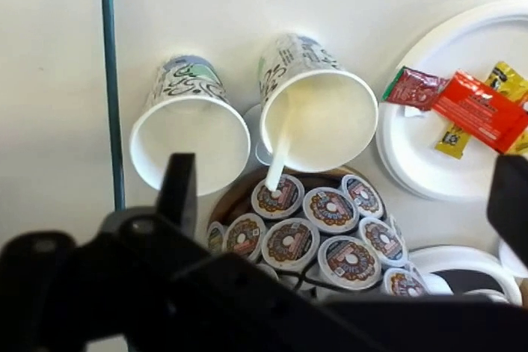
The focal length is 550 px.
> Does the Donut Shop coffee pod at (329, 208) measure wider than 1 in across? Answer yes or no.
yes
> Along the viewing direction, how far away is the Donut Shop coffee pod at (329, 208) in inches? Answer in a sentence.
The Donut Shop coffee pod at (329, 208) sits about 18.8 in away.
